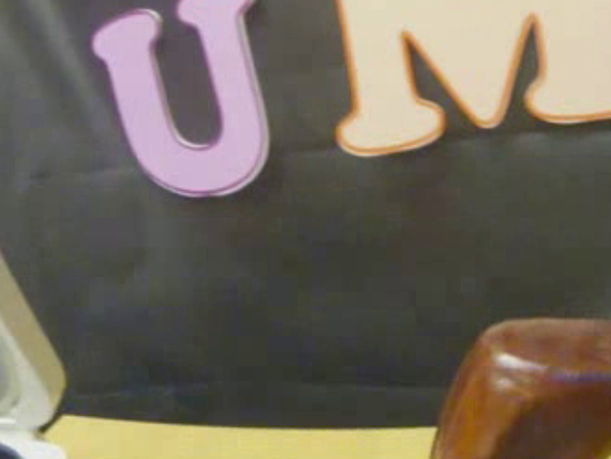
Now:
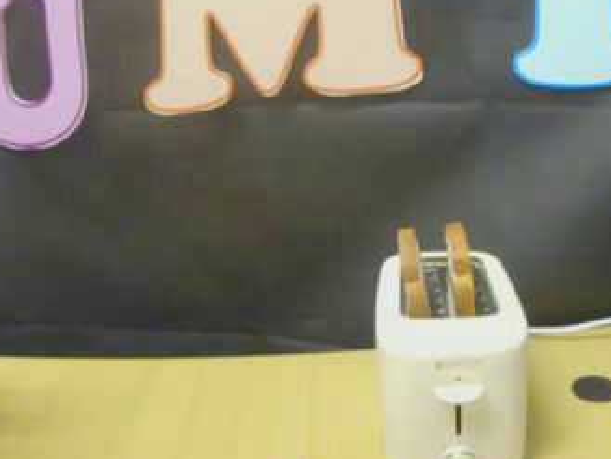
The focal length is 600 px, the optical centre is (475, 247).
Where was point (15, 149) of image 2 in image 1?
[190, 197]
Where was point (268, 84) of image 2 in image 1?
[486, 113]
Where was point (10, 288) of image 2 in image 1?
[196, 344]
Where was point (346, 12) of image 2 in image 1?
[568, 22]
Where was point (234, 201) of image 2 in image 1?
[460, 247]
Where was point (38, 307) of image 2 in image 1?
[230, 363]
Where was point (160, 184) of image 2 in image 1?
[370, 231]
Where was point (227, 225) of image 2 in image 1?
[453, 274]
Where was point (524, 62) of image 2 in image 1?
out of view
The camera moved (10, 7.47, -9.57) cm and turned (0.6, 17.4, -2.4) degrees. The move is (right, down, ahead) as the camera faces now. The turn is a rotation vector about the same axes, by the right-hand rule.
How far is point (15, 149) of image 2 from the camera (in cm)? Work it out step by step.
Same point in image 1: (190, 197)
Lens distortion: too large to triangulate
Depth by eye ≈ 68.9 cm
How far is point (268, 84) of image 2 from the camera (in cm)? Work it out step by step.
Same point in image 1: (486, 113)
Lens distortion: too large to triangulate
Depth by eye ≈ 73.9 cm
